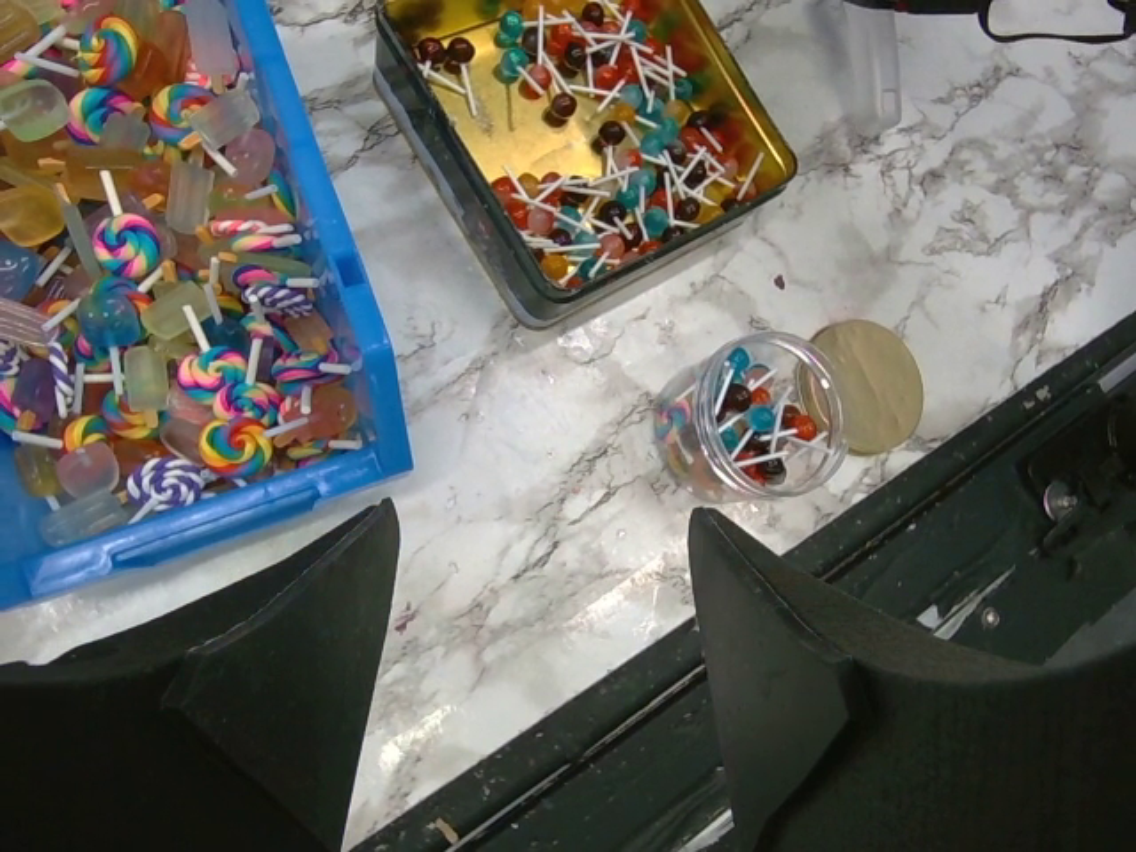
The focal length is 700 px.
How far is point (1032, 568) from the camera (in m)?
0.444
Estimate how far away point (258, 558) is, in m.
0.314
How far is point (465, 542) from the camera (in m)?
0.343
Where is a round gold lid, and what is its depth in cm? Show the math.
Position in the image: (877, 377)
Edges: (853, 319), (896, 445)
Span in pixels = sqrt((896 - 853)**2 + (445 - 319)**2) = 133 px
Actual span ~ 8.1 cm
Depth = focal length * actual span / span in pixels = 700 * 8.1 / 133 = 42.6 cm
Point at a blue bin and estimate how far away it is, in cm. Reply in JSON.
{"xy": [38, 568], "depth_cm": 24.4}
